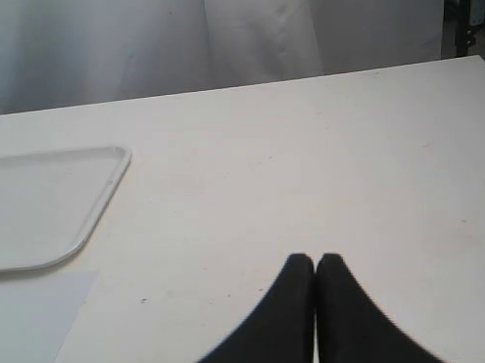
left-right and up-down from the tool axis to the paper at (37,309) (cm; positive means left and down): [20.1, 14.3]
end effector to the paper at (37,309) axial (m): 0.209
